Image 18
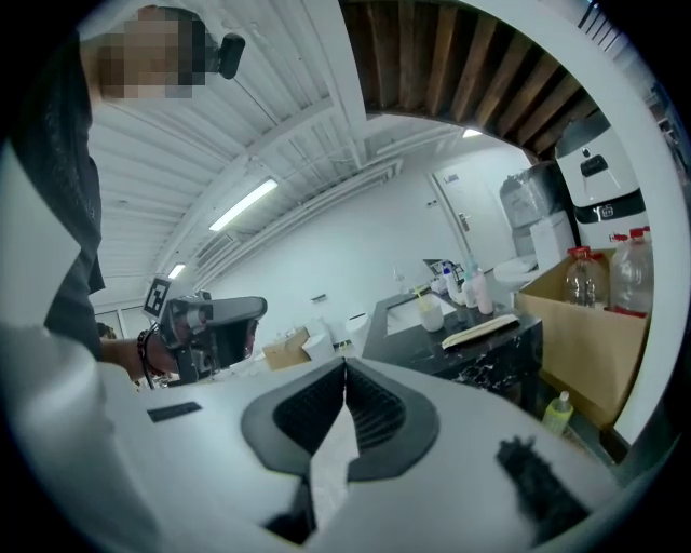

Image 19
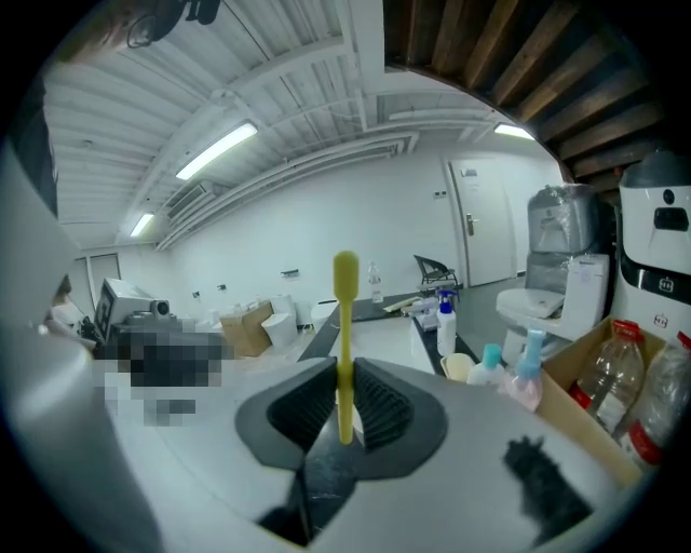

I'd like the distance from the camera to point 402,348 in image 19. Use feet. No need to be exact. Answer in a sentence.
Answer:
The distance from the camera to point 402,348 in image 19 comes out to 2 ft.
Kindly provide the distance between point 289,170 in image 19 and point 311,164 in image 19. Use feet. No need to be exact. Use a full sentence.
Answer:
Taking depth into account, point 289,170 in image 19 and point 311,164 in image 19 are 1 ft apart.
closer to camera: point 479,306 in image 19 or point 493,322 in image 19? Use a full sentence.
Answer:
Weighing point 479,306 in image 19 against point 493,322 in image 19 for camera distance, the nearer is point 493,322 in image 19.
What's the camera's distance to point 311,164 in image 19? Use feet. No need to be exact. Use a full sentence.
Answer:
Point 311,164 in image 19 has a depth from the camera of 7 ft.
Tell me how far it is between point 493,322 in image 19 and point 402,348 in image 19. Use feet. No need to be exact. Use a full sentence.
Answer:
Taking depth into account, point 493,322 in image 19 and point 402,348 in image 19 are 6 ft apart.
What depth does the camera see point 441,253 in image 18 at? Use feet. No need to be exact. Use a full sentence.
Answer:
In camera coordinates, point 441,253 in image 18 has a depth of 9 ft.
